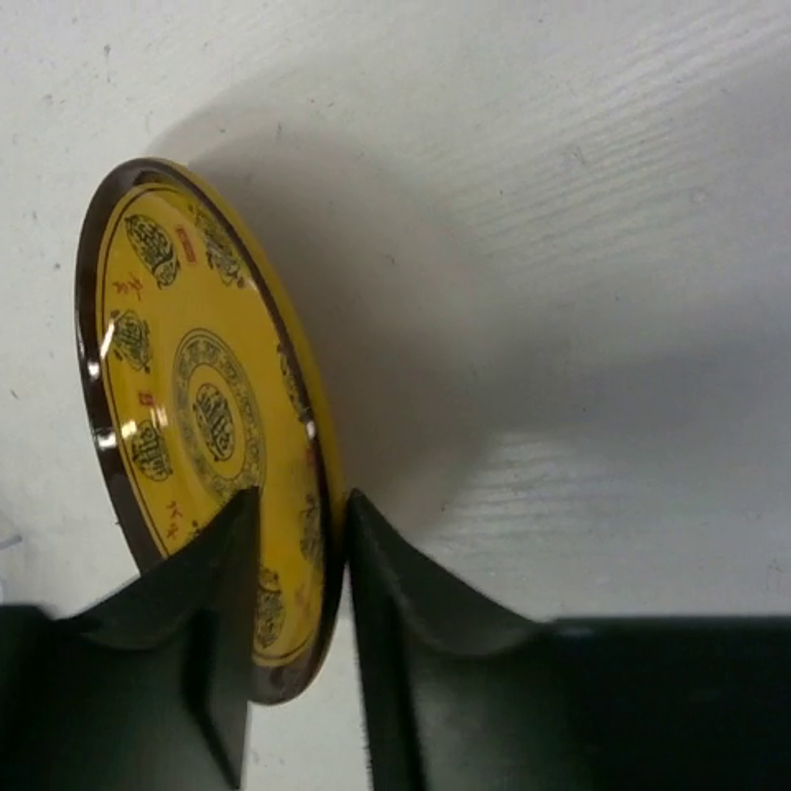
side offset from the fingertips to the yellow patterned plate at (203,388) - Left 29 mm
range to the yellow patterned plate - 194 mm
